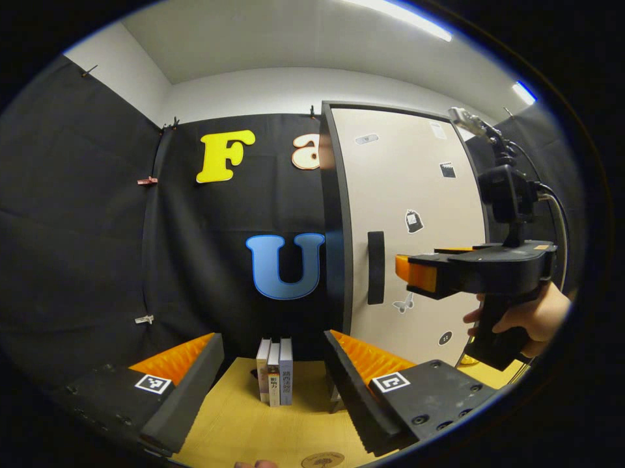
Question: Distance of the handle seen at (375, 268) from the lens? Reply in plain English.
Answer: I'd estimate 38.0 cm.

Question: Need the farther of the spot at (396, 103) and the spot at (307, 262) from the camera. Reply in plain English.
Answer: The spot at (396, 103) sits farther back.

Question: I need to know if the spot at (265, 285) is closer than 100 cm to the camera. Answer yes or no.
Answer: Yes

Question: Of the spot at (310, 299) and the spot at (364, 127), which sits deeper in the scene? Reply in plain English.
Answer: The spot at (310, 299) is further away.

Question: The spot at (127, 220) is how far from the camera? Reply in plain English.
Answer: The spot at (127, 220) sits about 59.6 cm away.

